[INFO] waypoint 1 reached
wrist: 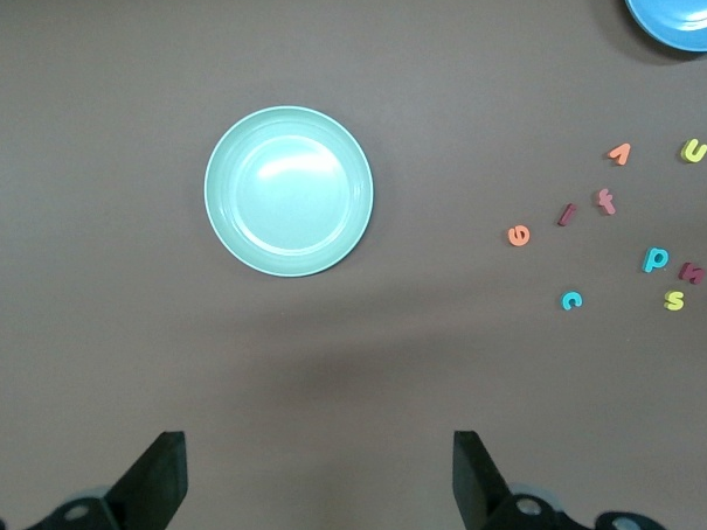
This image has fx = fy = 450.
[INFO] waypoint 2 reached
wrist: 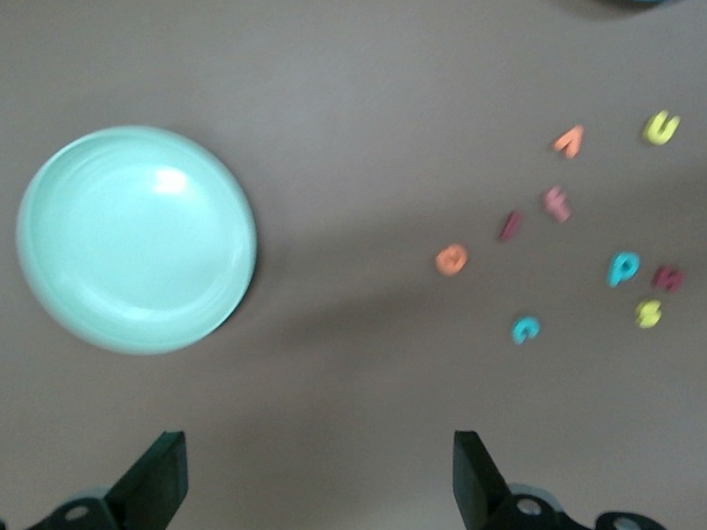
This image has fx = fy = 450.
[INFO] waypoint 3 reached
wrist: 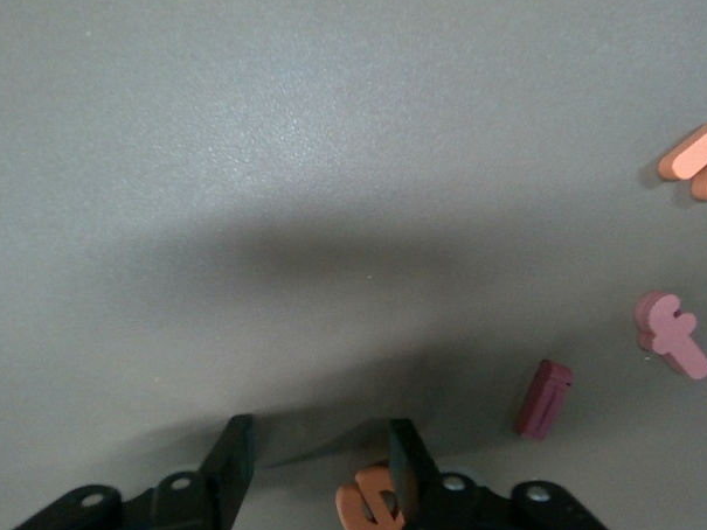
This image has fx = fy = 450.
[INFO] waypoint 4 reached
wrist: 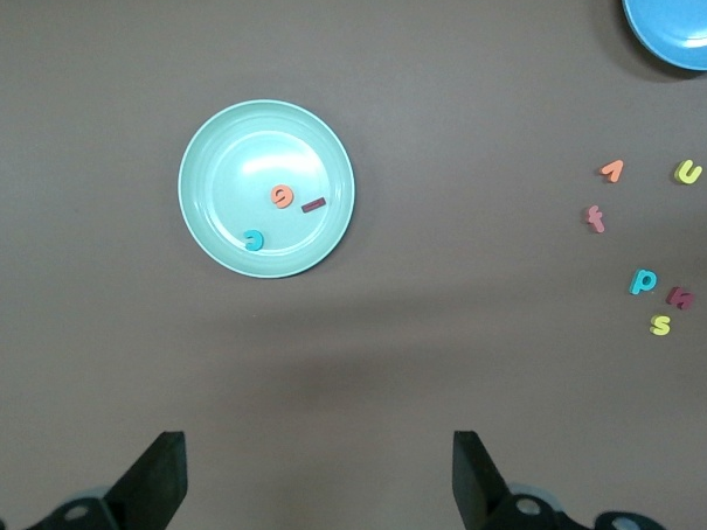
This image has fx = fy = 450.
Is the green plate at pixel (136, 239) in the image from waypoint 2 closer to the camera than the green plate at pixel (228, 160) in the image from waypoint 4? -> yes
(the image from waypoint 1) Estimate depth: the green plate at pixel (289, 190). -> 0.548 metres
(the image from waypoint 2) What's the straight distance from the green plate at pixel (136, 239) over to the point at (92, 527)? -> 0.354 metres
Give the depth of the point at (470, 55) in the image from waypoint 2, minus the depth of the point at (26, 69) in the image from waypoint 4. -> -0.103 metres
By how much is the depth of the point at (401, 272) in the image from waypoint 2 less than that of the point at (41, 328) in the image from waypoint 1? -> 0.130 metres
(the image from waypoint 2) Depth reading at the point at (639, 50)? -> 0.417 metres
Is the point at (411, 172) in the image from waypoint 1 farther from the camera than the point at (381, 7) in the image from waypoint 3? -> yes
